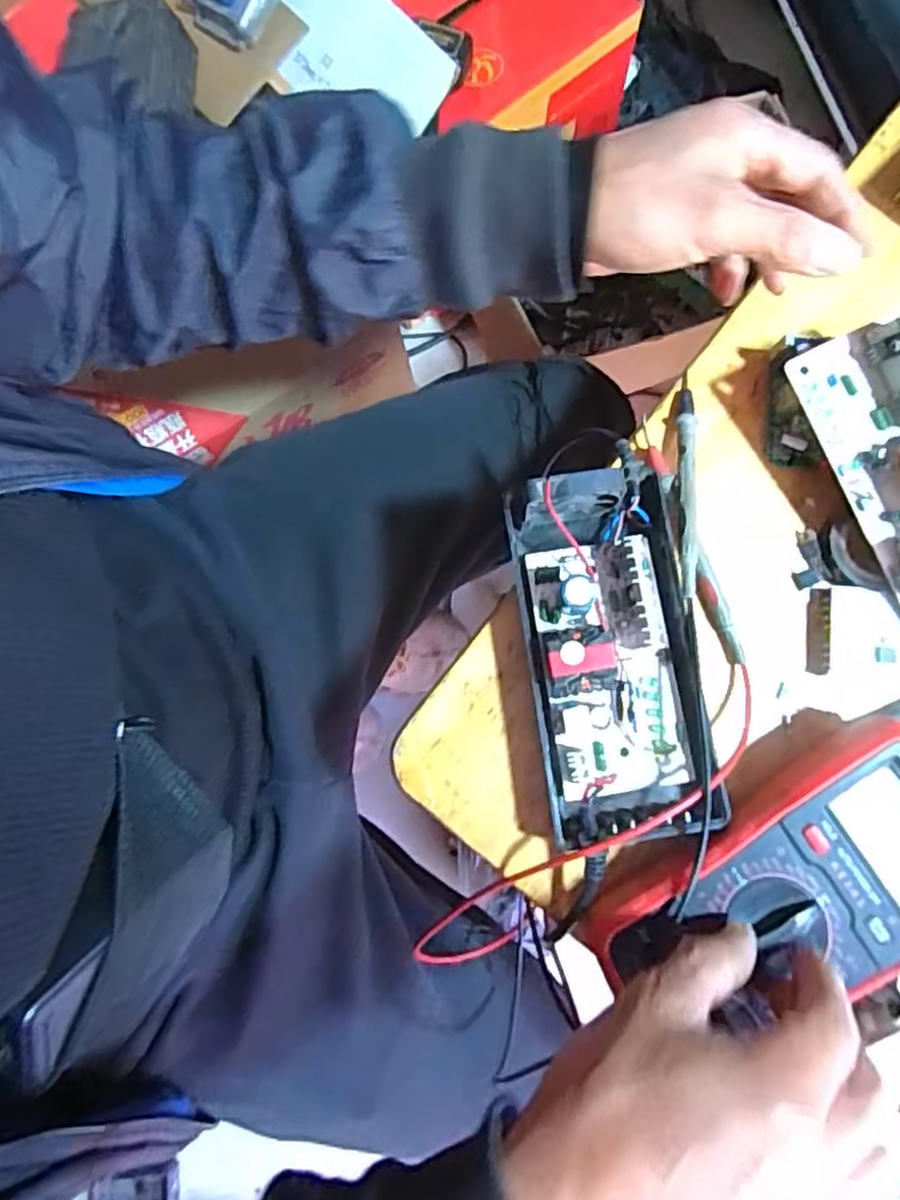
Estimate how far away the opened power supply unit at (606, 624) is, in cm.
37.0
